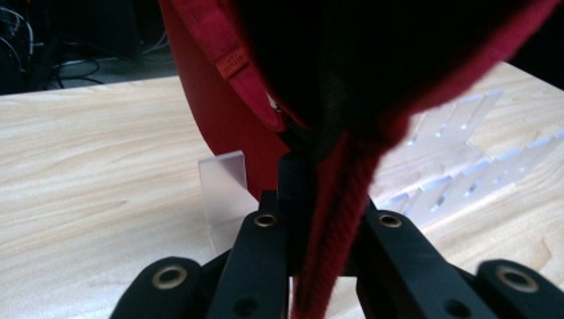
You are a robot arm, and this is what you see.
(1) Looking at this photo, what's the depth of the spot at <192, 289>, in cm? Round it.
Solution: About 6 cm from the camera.
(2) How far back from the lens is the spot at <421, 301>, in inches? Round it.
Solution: 2 in from the camera.
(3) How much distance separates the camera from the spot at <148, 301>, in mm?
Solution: Depth: 52 mm.
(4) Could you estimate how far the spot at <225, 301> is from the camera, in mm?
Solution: It's about 51 mm away.
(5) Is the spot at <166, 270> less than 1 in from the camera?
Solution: No
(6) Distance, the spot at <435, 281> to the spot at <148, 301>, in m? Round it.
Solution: They're about 0.05 m apart.
